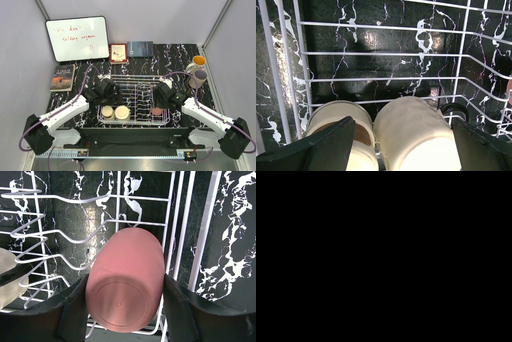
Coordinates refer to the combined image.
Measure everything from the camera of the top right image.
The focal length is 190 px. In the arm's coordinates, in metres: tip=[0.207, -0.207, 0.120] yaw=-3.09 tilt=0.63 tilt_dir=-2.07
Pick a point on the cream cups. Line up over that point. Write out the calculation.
Cream cups: pixel (419, 148)
Going straight down, the gripper lands at: (375, 86)
Gap right in the image ~ 0.014 m
Gap up in the image ~ -0.031 m
Image right, in the arm's axes = (cos(yaw), sin(yaw)) = (cos(-3.09), sin(-3.09)) = (-0.999, -0.052)
Image up, in the arm's axes = (-sin(yaw), cos(yaw)) = (0.052, -0.999)
Move = gap right * image right + gap up * image up = 0.014 * (-0.999, -0.052) + (-0.031) * (0.052, -0.999) = (-0.016, 0.030) m
Target = tip + move = (0.207, -0.207) + (-0.016, 0.030) = (0.191, -0.177) m
Length of the move = sqrt((-0.016)**2 + 0.030**2) = 0.034 m
Lined up before moving (within 0.02 m)? 0.034 >= 0.02, so no
